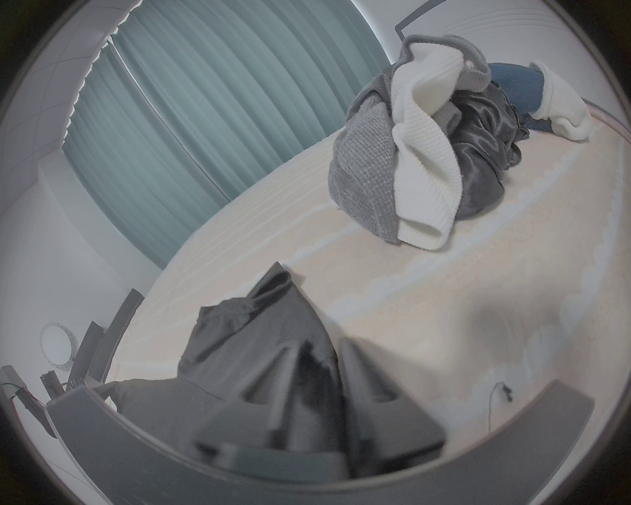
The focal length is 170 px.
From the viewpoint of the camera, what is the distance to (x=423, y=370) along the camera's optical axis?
0.061 metres

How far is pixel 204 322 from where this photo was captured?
0.499 ft

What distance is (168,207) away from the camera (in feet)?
4.366

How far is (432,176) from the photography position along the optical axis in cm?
9.2

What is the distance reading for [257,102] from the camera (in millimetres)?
931

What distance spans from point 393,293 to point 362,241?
0.057 meters

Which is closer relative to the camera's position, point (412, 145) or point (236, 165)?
point (412, 145)

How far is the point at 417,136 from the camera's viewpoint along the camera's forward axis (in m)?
0.081

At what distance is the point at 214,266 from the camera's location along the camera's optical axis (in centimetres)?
31.8

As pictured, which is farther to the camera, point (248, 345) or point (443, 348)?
point (248, 345)

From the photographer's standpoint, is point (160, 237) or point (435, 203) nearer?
point (435, 203)

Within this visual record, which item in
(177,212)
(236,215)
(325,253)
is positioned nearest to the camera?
(325,253)

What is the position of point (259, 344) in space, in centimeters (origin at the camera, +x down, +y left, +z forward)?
(6.7, 4.1, 11.2)

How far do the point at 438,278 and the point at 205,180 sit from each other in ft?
5.405

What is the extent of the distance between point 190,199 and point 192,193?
0.064 m

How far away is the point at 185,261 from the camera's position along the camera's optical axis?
0.590 metres

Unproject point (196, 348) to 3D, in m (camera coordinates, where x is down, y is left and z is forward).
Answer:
(0.094, 0.115, 0.131)

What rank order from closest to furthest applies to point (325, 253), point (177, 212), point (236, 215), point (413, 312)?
1. point (413, 312)
2. point (325, 253)
3. point (236, 215)
4. point (177, 212)

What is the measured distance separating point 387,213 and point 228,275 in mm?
240

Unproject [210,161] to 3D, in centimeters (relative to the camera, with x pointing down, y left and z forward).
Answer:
(-73.0, 85.0, 114.7)

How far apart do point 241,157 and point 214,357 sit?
141.6 centimetres

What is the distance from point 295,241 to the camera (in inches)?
8.02

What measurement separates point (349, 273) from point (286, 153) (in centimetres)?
132.1
